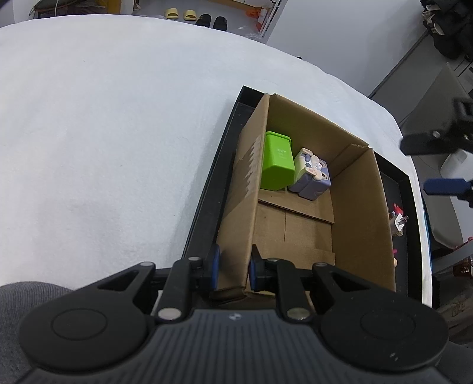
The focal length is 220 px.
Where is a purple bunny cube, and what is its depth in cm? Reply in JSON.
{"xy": [310, 177], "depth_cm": 23.6}
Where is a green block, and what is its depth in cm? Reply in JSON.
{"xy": [278, 165], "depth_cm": 21.7}
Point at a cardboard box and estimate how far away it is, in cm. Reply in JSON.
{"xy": [359, 212], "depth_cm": 22.0}
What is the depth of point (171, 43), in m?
0.37
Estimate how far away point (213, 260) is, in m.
0.11
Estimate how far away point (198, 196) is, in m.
0.24
